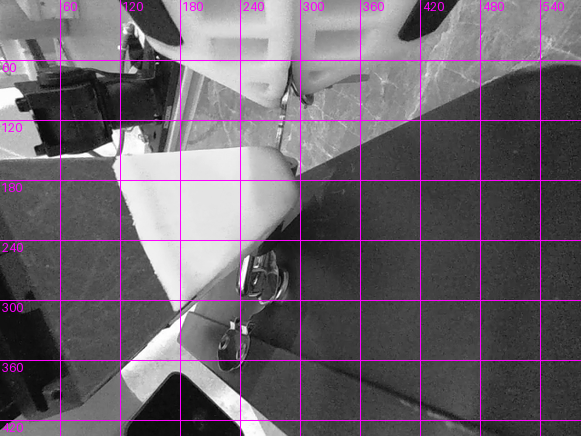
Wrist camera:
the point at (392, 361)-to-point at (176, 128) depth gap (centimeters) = 38.4
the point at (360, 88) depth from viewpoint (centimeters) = 21.3
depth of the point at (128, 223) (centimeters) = 7.6
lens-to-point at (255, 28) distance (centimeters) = 5.9
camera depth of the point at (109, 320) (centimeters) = 7.8
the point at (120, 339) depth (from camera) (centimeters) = 7.8
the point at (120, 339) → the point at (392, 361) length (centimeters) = 5.9
